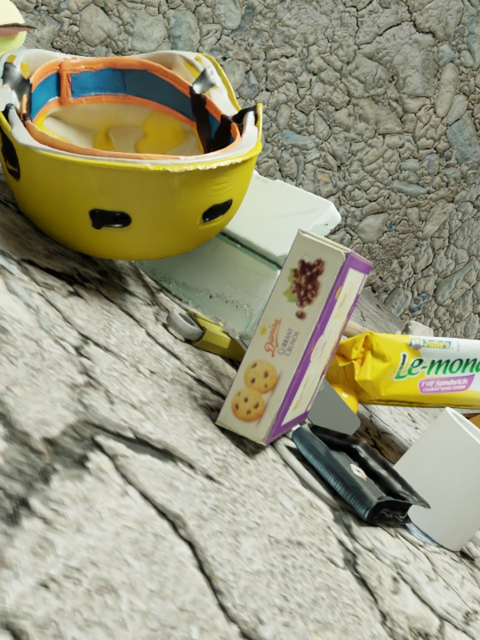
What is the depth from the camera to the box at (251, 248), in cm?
70.9
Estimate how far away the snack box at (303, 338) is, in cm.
60.4
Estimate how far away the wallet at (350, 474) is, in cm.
64.4
